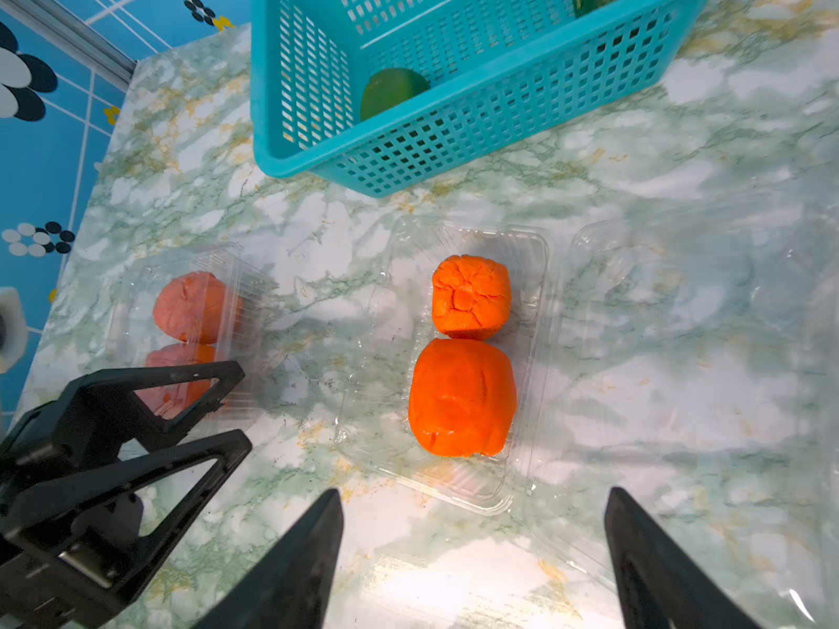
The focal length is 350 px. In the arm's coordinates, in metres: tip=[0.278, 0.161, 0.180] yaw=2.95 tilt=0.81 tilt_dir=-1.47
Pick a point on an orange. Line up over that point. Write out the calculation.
Orange: at (463, 398)
Spot straight below the gripper: (534, 459)
Error right in the image: about -0.033 m
Error up in the image: about 0.035 m
Image right, in the arm's axes = (cos(yaw), sin(yaw)) = (cos(2.95), sin(2.95)) = (-0.982, 0.190)
Image up, in the arm's axes = (-sin(yaw), cos(yaw)) = (-0.190, -0.982)
Move = error right * image right + error up * image up = -0.033 * (-0.982, 0.190) + 0.035 * (-0.190, -0.982) = (0.026, -0.041) m
Goal = tip + move = (0.278, 0.161) + (0.026, -0.041) = (0.304, 0.120) m
Length of the move = sqrt(0.026^2 + (-0.041)^2) = 0.049 m
Lined up to begin with (within 0.02 m)? 0.049 >= 0.02, so no
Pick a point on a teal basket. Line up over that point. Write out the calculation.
Teal basket: at (519, 66)
Spot straight below the gripper: (534, 459)
Error right in the image: about 0.014 m, ignoring height (the point only appears left of the landing spot because of the viewpoint)
Error up in the image: about 0.216 m
Image right, in the arm's axes = (cos(yaw), sin(yaw)) = (cos(2.95), sin(2.95)) = (-0.982, 0.190)
Image up, in the arm's axes = (-sin(yaw), cos(yaw)) = (-0.190, -0.982)
Move = error right * image right + error up * image up = 0.014 * (-0.982, 0.190) + 0.216 * (-0.190, -0.982) = (-0.055, -0.209) m
Goal = tip + move = (0.278, 0.161) + (-0.055, -0.209) = (0.223, -0.048) m
Length of the move = sqrt((-0.055)^2 + (-0.209)^2) = 0.216 m
Lined up to begin with (within 0.02 m)? 0.216 >= 0.02, so no
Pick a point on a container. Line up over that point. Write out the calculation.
Container: at (376, 440)
Spot straight below the gripper: (534, 459)
Error right in the image: about -0.128 m
Error up in the image: about 0.010 m
Image right, in the arm's axes = (cos(yaw), sin(yaw)) = (cos(2.95), sin(2.95)) = (-0.982, 0.190)
Image up, in the arm's axes = (-sin(yaw), cos(yaw)) = (-0.190, -0.982)
Move = error right * image right + error up * image up = -0.128 * (-0.982, 0.190) + 0.010 * (-0.190, -0.982) = (0.124, -0.034) m
Goal = tip + move = (0.278, 0.161) + (0.124, -0.034) = (0.402, 0.127) m
Length of the move = sqrt(0.124^2 + (-0.034)^2) = 0.129 m
Lined up to begin with (within 0.02 m)? 0.129 >= 0.02, so no
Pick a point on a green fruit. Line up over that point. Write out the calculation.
Green fruit: at (394, 86)
Spot straight below the gripper: (534, 459)
Error right in the image: about -0.095 m
Error up in the image: about 0.276 m
Image right, in the arm's axes = (cos(yaw), sin(yaw)) = (cos(2.95), sin(2.95)) = (-0.982, 0.190)
Image up, in the arm's axes = (-sin(yaw), cos(yaw)) = (-0.190, -0.982)
Move = error right * image right + error up * image up = -0.095 * (-0.982, 0.190) + 0.276 * (-0.190, -0.982) = (0.041, -0.289) m
Goal = tip + move = (0.278, 0.161) + (0.041, -0.289) = (0.319, -0.128) m
Length of the move = sqrt(0.041^2 + (-0.289)^2) = 0.292 m
Lined up to begin with (within 0.02 m)? 0.292 >= 0.02, so no
